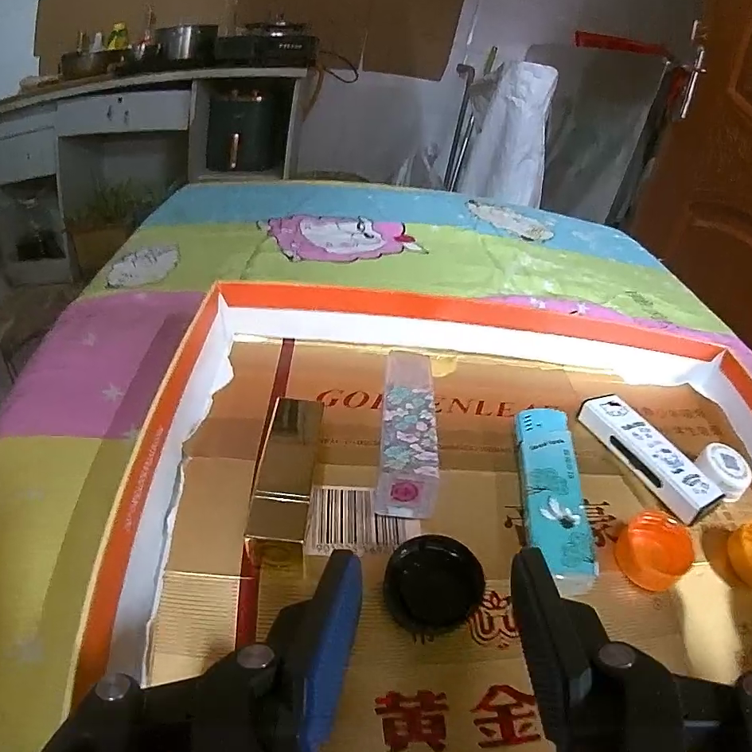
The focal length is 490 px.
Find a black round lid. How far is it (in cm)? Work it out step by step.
Position in the image: (434, 581)
Edges: (384, 603), (481, 565)
Apparent span = sqrt((481 - 384)^2 + (603 - 565)^2) = 104 px
Actual span ≈ 3.1 cm
Depth = focal length * actual span / apparent span = 490 * 3.1 / 104 = 14.6 cm
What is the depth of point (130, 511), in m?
0.122
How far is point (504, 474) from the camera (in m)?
0.191
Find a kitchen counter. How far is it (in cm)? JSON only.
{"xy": [144, 95], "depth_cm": 98.6}
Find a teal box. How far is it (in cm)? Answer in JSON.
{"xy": [554, 489], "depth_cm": 17.4}
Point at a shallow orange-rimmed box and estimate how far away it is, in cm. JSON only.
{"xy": [446, 309], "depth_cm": 23.6}
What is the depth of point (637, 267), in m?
0.464
